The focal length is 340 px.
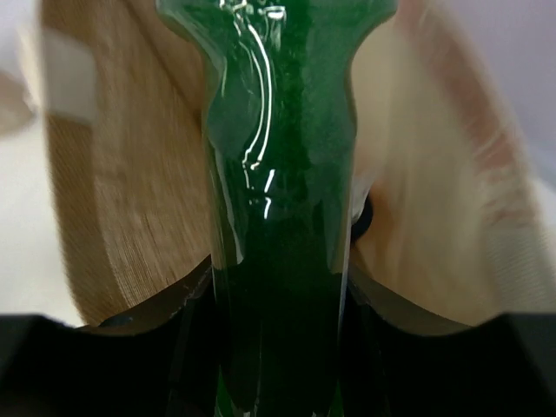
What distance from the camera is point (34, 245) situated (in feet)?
1.263

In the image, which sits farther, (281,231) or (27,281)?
(27,281)

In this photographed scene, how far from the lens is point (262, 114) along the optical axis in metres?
0.074

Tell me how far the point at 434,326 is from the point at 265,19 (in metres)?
0.069

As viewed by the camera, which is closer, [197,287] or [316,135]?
[316,135]

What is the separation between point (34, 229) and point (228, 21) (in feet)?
1.388

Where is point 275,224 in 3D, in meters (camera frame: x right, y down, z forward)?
(-0.001, 0.003, 0.080)

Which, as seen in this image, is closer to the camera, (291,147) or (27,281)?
(291,147)

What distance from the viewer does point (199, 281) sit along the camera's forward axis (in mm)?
104

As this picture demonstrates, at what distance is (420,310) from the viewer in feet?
0.266

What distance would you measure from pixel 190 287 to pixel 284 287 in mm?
32

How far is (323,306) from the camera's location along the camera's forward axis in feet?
0.287

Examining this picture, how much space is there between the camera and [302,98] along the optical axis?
0.073 meters

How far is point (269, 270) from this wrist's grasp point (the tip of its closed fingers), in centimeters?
6.7

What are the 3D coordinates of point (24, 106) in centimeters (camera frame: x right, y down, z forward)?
(-30.1, -12.4, 39.4)

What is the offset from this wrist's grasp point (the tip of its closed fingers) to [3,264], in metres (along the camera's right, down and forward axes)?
(-0.315, 0.040, 0.235)

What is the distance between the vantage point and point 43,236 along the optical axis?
1.265 ft

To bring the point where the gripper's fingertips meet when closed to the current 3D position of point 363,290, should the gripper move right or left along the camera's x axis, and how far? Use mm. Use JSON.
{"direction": "right", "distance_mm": 25}

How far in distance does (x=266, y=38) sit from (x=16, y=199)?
44.4 cm

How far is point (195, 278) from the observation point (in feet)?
0.350

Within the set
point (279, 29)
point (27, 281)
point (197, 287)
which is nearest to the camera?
point (279, 29)

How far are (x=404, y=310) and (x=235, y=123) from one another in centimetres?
5.8

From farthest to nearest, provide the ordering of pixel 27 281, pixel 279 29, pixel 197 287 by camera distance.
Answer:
pixel 27 281, pixel 197 287, pixel 279 29

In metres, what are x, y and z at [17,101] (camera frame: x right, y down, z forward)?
(-0.301, -0.127, 0.383)

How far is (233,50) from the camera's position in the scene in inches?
2.80

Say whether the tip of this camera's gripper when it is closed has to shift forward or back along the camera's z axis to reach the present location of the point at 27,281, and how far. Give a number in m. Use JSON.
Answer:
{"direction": "forward", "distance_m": 0.232}

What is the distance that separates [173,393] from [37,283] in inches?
15.92
